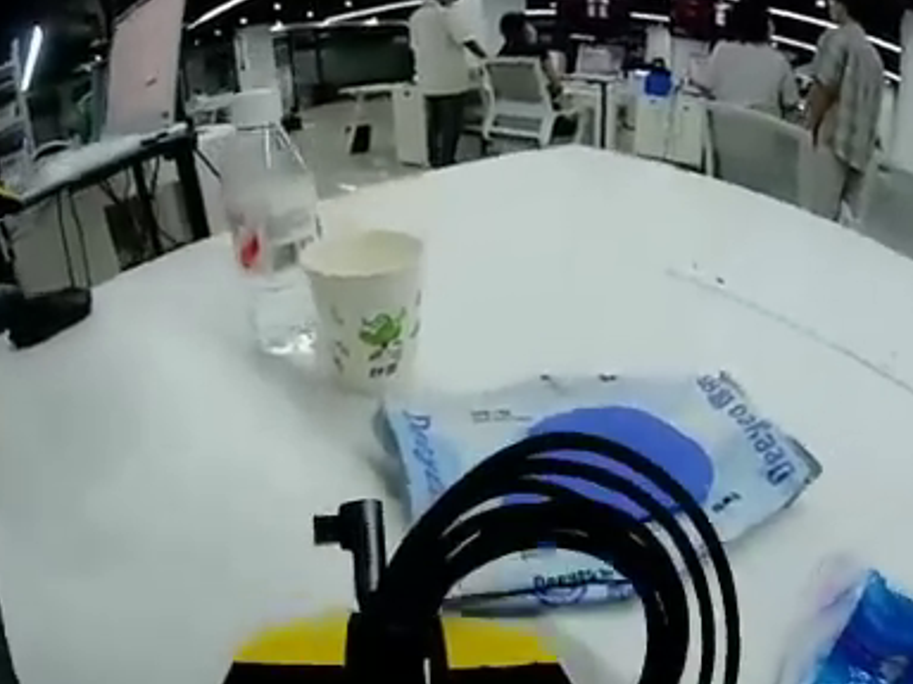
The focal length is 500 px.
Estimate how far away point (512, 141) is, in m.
2.801
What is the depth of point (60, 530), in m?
0.226
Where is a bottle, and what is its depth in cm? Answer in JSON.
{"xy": [267, 181], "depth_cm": 27.6}
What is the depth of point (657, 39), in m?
3.760
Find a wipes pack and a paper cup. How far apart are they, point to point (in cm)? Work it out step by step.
Wipes pack: at (695, 426), depth: about 24.1 cm
Paper cup: at (367, 276), depth: about 25.1 cm
Difference in the image plane: about 19.5 cm
Depth difference = 25.1 - 24.1 = 1.0 cm
Straight-line distance = sqrt(difference in the image plane^2 + depth difference^2) = sqrt(19.5^2 + 1.0^2) = 19.5 cm
